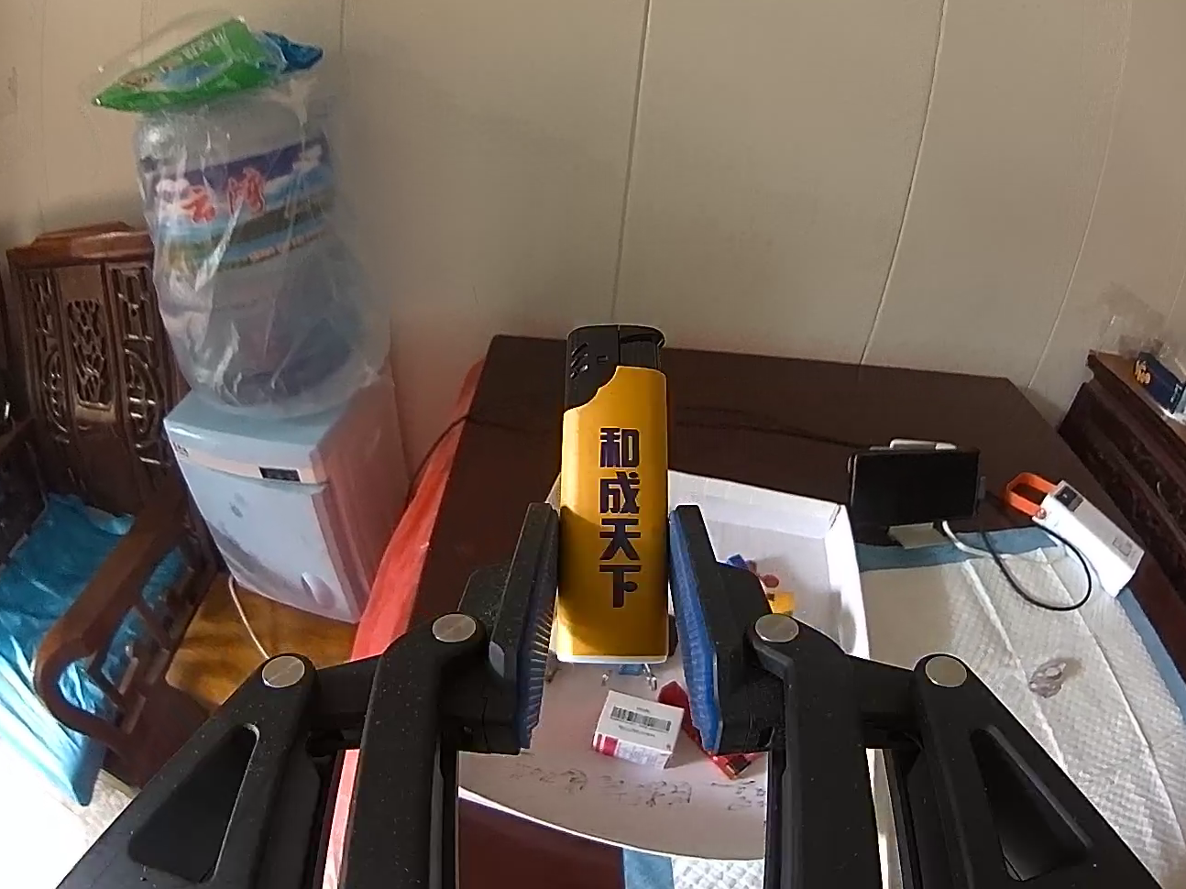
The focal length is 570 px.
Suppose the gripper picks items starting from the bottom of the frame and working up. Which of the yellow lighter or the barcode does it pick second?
the yellow lighter
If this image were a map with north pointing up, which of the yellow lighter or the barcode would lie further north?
the yellow lighter
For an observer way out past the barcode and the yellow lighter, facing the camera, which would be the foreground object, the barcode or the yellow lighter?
the barcode
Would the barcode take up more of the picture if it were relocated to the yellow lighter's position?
yes
